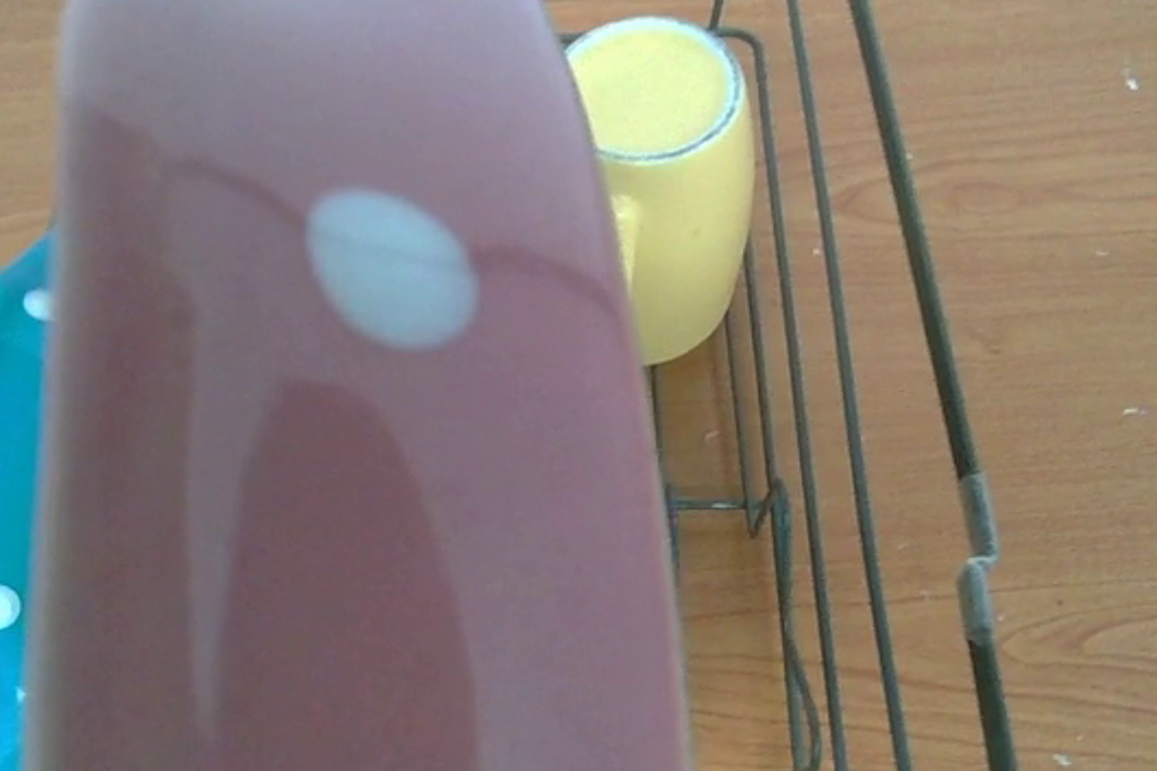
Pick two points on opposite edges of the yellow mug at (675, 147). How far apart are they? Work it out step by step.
Actual size: about 10.6 cm
Opposite edges: (644, 19), (719, 321)
Size in pixels = sqrt((719 - 644)^2 + (321 - 19)^2) = 311 px
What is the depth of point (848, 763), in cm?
28.3
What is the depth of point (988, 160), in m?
0.37
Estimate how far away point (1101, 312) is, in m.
0.34
